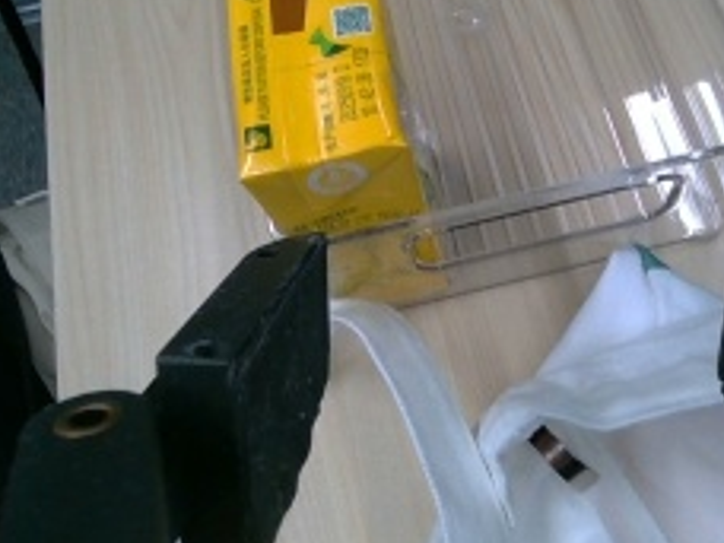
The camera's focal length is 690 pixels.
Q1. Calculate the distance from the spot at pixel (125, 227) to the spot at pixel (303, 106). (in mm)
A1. About 159 millimetres

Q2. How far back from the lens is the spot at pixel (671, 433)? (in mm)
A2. About 210 millimetres

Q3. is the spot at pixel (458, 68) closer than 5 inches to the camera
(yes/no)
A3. No

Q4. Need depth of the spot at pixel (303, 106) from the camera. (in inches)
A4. About 6.5 inches

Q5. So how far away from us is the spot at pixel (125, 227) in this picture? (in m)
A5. About 0.301 metres

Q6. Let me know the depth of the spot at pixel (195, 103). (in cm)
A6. About 31.6 centimetres

